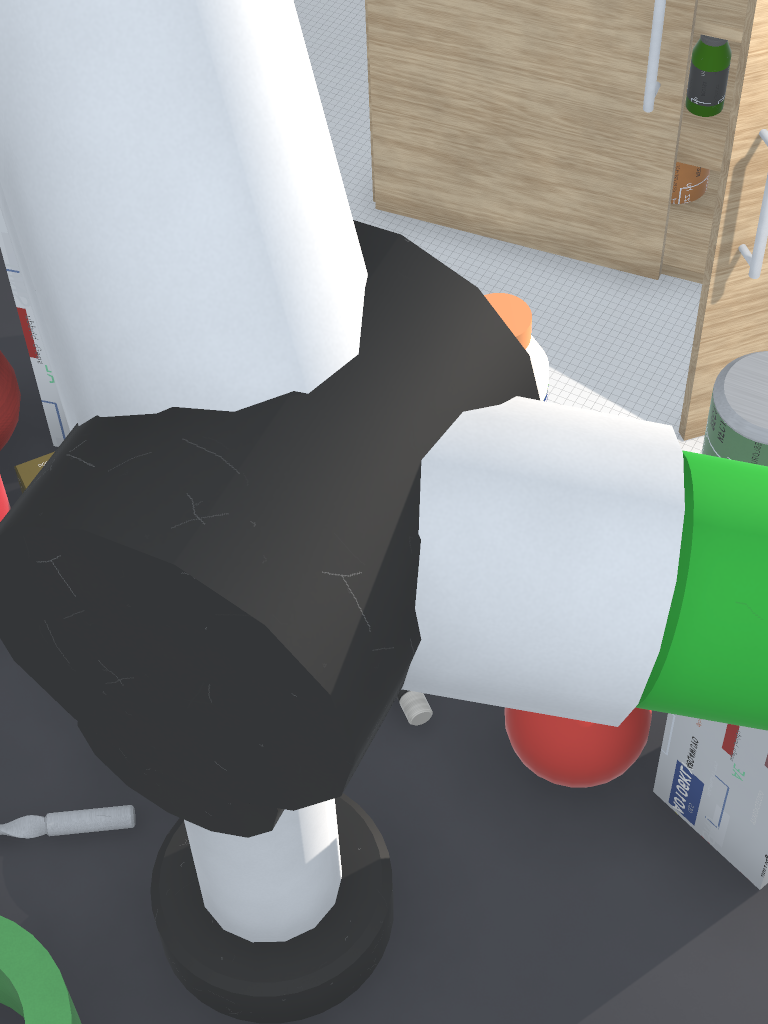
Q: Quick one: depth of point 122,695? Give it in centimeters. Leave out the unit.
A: 31.5
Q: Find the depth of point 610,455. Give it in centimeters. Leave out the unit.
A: 31.0
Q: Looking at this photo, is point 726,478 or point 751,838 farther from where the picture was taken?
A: point 751,838
